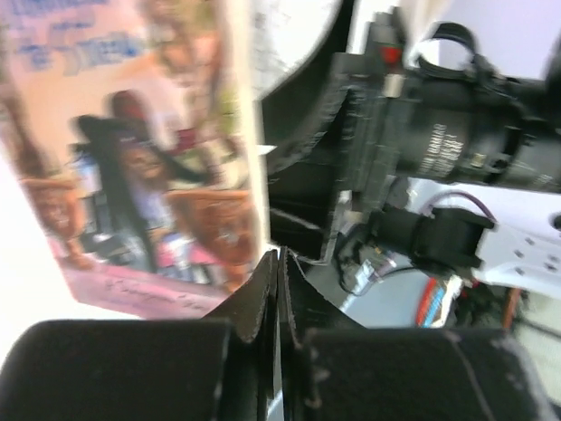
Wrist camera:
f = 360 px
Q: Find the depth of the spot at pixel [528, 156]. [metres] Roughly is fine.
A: Around 0.16 metres
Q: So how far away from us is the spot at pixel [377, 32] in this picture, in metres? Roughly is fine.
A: Around 0.14 metres
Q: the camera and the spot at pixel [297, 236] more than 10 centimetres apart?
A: Yes
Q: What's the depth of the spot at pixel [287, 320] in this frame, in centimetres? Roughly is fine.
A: Around 8 centimetres
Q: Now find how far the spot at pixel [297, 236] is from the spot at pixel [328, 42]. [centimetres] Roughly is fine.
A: Around 12 centimetres
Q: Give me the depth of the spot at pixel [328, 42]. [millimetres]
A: Around 205 millimetres
